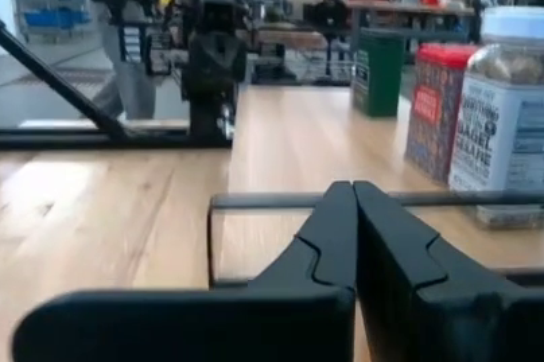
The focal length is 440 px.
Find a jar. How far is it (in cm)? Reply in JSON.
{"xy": [523, 86], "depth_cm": 20.3}
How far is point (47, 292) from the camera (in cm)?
37.9
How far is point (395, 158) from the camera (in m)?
0.322
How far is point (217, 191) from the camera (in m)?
0.589
